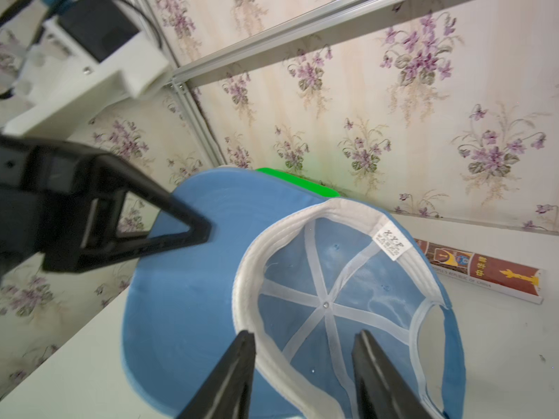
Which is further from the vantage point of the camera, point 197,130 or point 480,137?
point 197,130

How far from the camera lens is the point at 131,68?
141mm

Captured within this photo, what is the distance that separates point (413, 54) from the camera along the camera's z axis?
1.236 ft

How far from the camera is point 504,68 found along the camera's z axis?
319mm

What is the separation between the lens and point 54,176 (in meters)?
0.118

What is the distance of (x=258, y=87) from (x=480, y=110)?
0.478 meters

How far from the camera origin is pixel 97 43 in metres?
0.134

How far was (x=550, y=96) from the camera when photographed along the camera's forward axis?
30.5 cm

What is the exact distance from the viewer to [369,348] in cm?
7.9

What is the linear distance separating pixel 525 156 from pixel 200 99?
2.656ft

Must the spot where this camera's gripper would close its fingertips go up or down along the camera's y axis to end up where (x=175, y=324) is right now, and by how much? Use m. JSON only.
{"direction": "down", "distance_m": 0.023}

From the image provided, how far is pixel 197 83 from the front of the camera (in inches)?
28.81

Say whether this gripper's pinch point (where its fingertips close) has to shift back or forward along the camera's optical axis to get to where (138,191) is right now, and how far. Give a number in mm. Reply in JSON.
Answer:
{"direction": "forward", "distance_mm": 59}

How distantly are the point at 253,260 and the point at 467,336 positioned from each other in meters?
0.329

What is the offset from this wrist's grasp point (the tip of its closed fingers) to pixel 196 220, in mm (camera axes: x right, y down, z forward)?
(-70, -43, 85)

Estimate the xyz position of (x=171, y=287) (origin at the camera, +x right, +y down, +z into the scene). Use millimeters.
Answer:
(-76, 52, 176)

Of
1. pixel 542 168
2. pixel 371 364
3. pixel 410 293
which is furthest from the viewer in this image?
pixel 542 168

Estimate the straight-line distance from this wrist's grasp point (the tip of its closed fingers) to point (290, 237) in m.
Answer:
0.105

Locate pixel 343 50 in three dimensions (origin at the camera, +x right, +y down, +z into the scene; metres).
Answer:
(0.124, -0.285, 0.441)

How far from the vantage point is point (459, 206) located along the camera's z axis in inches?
17.98

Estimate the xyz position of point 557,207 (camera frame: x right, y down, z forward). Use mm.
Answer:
(476, -3, 361)

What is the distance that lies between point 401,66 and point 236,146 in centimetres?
53.5

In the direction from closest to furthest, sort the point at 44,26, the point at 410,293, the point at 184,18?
the point at 44,26, the point at 410,293, the point at 184,18

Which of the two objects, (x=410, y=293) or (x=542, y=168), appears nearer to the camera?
(x=410, y=293)

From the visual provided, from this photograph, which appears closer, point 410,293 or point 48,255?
point 48,255

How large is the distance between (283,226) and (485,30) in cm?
40.4

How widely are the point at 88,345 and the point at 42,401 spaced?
0.094m
